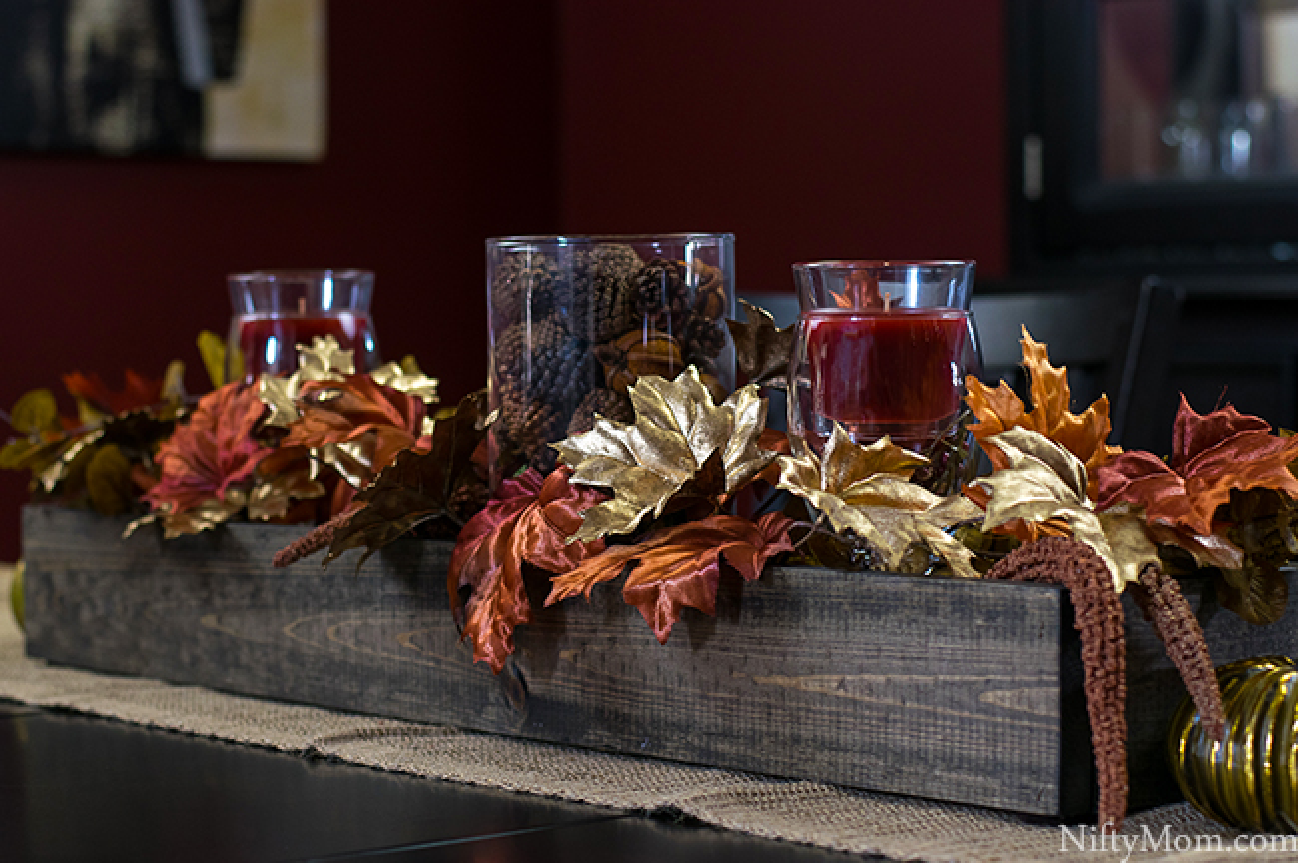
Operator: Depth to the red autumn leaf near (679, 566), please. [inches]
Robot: 42.5
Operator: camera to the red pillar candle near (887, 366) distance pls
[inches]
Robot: 42.6
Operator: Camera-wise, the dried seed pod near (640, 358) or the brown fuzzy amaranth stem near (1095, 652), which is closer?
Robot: brown fuzzy amaranth stem
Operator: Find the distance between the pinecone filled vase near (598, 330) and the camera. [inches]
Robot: 45.9
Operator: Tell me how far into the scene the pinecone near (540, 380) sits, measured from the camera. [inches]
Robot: 46.5
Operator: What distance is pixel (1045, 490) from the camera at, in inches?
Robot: 39.7
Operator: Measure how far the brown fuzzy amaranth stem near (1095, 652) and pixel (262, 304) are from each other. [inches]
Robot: 24.2
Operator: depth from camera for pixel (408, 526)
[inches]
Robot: 47.0
